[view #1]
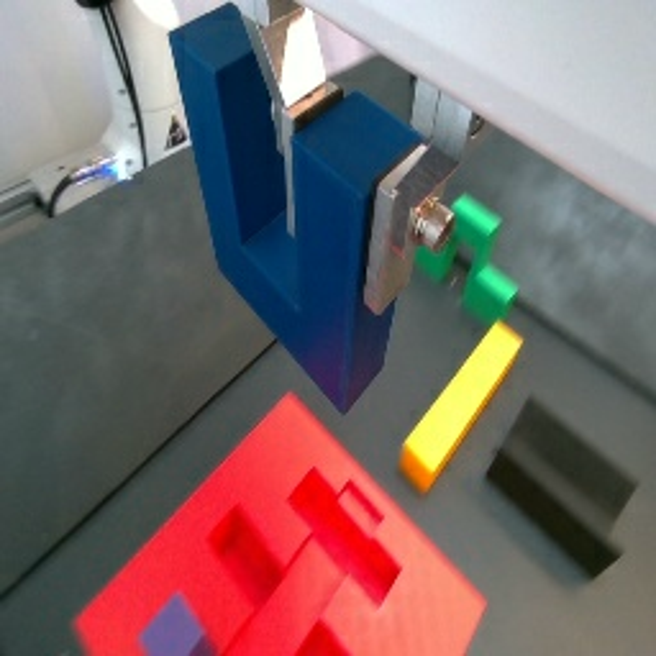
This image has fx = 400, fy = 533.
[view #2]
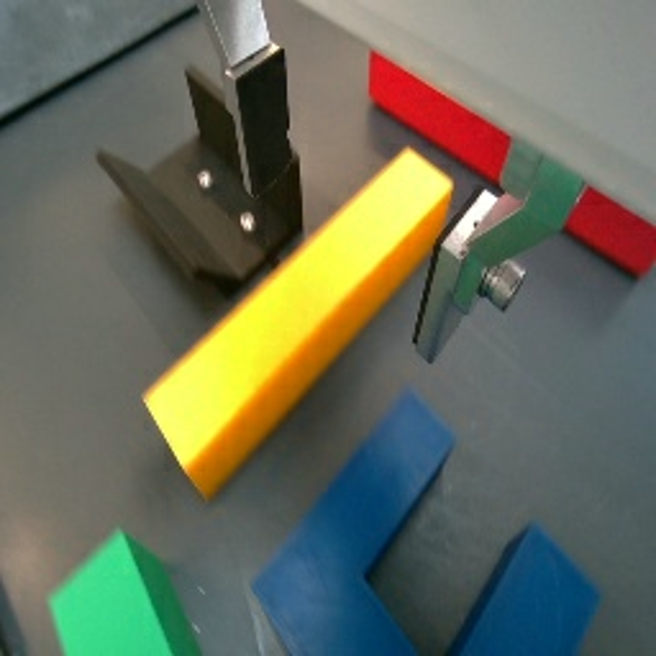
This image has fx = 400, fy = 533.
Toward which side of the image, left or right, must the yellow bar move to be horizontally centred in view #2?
right
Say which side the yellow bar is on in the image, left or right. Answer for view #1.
right
